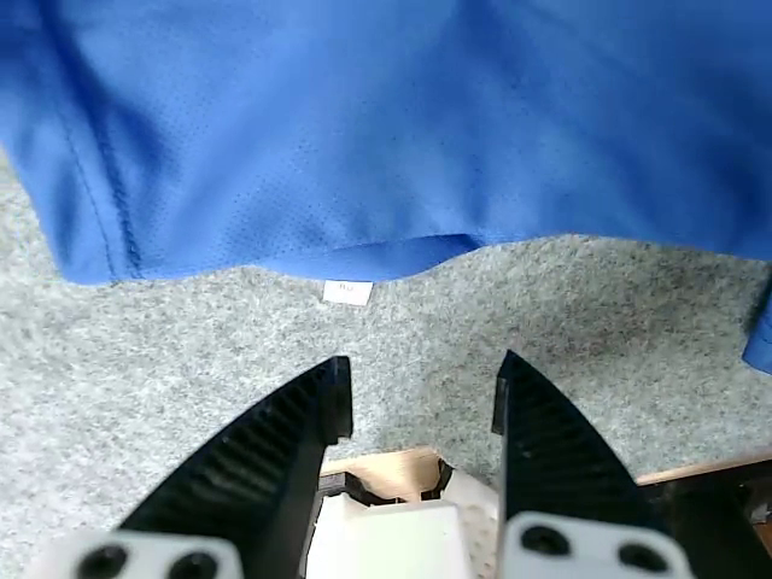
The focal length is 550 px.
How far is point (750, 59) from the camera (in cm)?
13.1
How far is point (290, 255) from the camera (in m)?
0.14
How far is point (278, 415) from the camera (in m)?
0.11
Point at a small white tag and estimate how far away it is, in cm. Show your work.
Position in the image: (349, 292)
Endpoints: (323, 292), (369, 294)
Size in pixels = sqrt((369 - 323)**2 + (294 - 292)**2) = 46 px
Actual size ~ 1.4 cm
Distance from the camera = focal length * actual size / size in pixels = 550 * 1.4 / 46 = 16.7 cm
